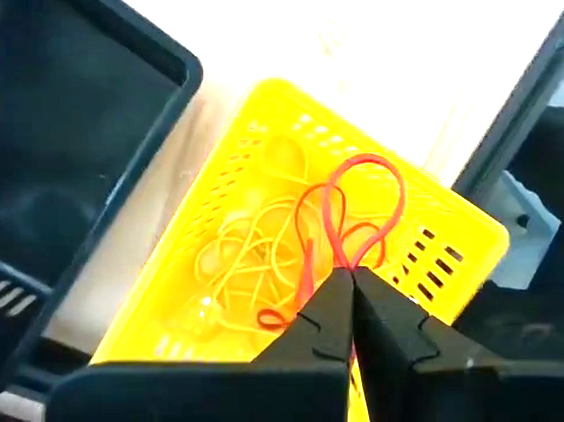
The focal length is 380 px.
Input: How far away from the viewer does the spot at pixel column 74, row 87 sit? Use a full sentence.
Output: The camera sees the spot at pixel column 74, row 87 at a depth of 17.6 cm.
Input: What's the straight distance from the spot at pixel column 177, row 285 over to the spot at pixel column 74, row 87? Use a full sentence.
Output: The spot at pixel column 74, row 87 lies at a distance from the spot at pixel column 177, row 285 of about 10.2 cm.
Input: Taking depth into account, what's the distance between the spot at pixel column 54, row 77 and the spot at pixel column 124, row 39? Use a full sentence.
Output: The segment joining the spot at pixel column 54, row 77 and the spot at pixel column 124, row 39 has a length of 3.6 cm.
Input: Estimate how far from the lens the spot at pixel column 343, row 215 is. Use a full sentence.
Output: Looking through the camera, the spot at pixel column 343, row 215 is about 18.5 cm away.
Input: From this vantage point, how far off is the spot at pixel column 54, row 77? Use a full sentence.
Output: The camera sees the spot at pixel column 54, row 77 at a depth of 17.5 cm.
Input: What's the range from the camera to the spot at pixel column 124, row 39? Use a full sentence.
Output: From the viewpoint of this photo, the spot at pixel column 124, row 39 is 16.9 cm away.
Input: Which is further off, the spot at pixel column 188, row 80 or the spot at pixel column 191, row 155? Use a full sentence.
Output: Of the spot at pixel column 188, row 80 and the spot at pixel column 191, row 155, the camera is farther from the spot at pixel column 191, row 155.
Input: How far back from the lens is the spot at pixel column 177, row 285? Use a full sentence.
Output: The spot at pixel column 177, row 285 has a depth from the camera of 19.5 cm.
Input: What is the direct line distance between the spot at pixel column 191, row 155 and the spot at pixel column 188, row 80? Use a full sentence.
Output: The Euclidean distance from the spot at pixel column 191, row 155 to the spot at pixel column 188, row 80 measures 6.0 cm.
